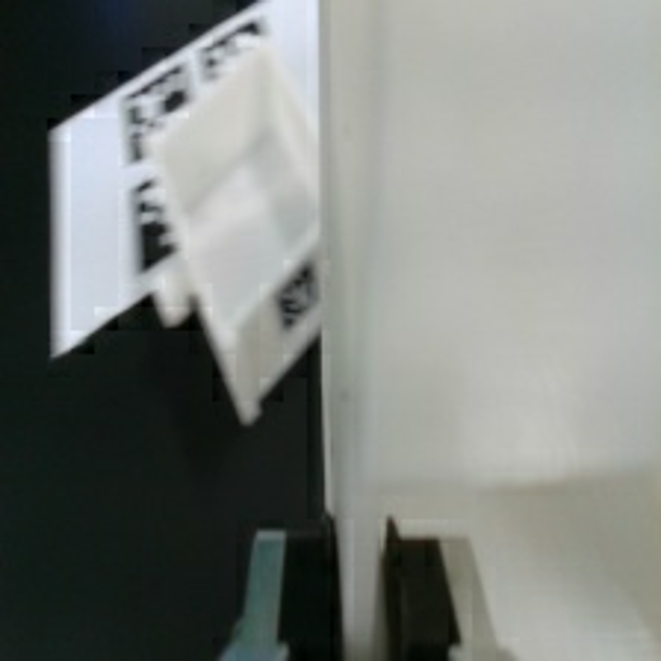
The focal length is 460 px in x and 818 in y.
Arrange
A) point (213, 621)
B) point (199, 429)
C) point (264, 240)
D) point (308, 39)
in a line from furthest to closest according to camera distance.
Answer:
1. point (308, 39)
2. point (264, 240)
3. point (199, 429)
4. point (213, 621)

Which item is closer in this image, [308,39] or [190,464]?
[190,464]

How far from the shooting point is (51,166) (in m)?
0.34

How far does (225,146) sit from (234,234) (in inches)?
1.58

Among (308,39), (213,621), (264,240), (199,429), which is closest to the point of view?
(213,621)

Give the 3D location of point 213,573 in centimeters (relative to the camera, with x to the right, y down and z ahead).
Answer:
(-5.9, 6.8, 22.7)

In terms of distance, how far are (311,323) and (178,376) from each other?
3.10 inches

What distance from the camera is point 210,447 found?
0.25m

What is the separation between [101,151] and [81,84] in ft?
0.19

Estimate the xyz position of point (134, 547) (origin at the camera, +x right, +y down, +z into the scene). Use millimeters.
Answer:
(-102, 63, 237)

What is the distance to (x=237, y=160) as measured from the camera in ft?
1.04

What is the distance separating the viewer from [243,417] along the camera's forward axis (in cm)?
25.3

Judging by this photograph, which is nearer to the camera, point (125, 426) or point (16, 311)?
point (125, 426)

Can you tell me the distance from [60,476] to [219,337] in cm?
11.0

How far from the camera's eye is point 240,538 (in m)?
0.23

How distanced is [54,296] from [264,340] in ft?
0.52

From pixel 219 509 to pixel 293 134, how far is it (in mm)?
142

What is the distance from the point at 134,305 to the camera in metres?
0.29

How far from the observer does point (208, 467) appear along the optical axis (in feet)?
0.81

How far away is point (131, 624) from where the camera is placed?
0.22 m

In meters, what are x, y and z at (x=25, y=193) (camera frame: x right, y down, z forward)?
(-0.224, -0.054, 0.338)

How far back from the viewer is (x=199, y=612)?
0.22 meters
